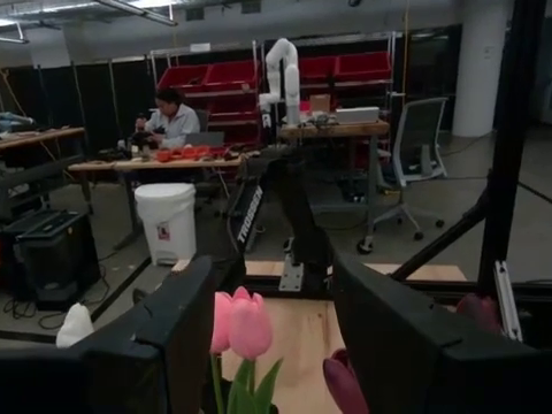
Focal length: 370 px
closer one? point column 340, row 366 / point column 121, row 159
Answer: point column 340, row 366
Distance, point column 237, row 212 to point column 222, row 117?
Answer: 3.4 m
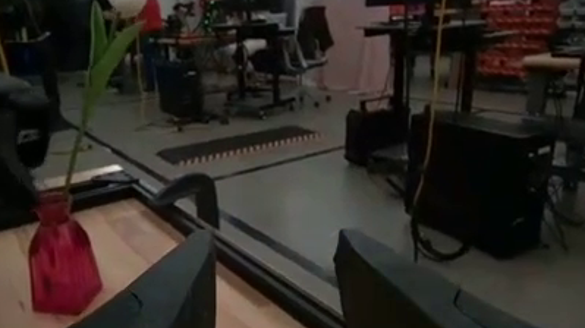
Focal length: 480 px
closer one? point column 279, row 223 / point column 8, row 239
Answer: point column 8, row 239
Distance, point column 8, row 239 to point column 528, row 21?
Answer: 4.8 m
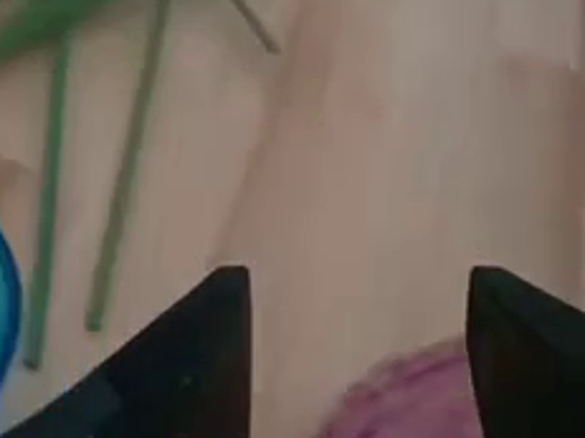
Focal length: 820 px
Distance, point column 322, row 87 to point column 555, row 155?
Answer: 0.1 m
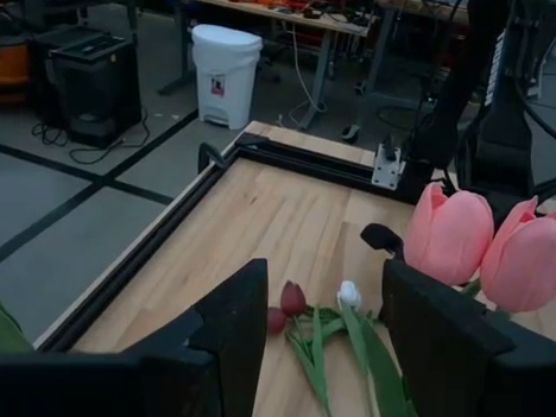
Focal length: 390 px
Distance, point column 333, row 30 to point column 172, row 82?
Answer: 1.4 m
